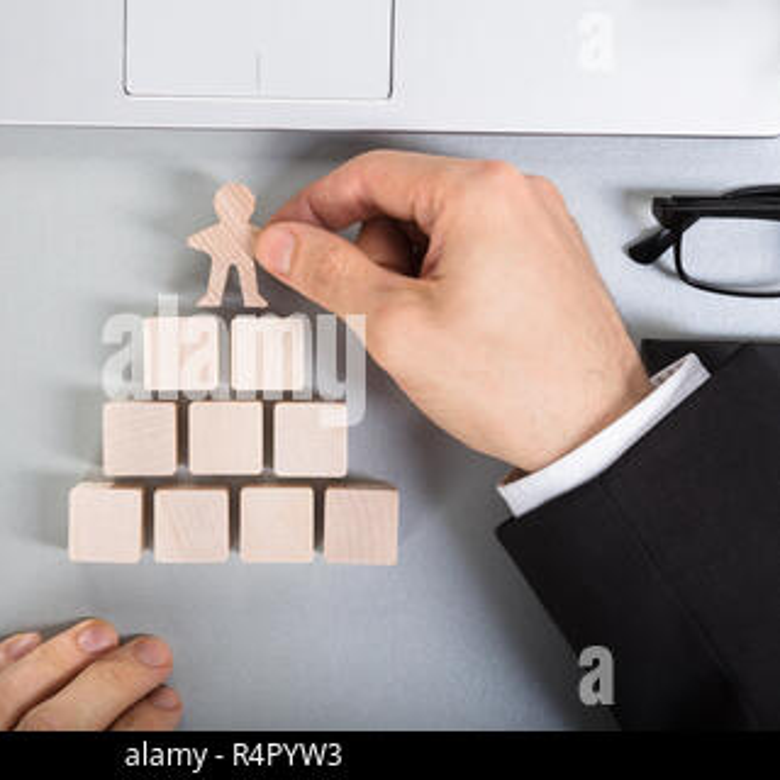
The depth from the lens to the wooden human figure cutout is 41.2 cm.
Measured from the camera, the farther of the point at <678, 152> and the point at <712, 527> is the point at <678, 152>.
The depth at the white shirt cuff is 38.4 cm.
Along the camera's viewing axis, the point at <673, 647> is 38.3 cm out.
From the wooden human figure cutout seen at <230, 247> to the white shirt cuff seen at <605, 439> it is 14.9 cm.
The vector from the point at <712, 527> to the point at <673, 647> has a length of 4.3 cm.
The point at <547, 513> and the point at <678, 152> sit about 15.5 cm from each other.
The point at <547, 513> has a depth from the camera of 38.9 cm.
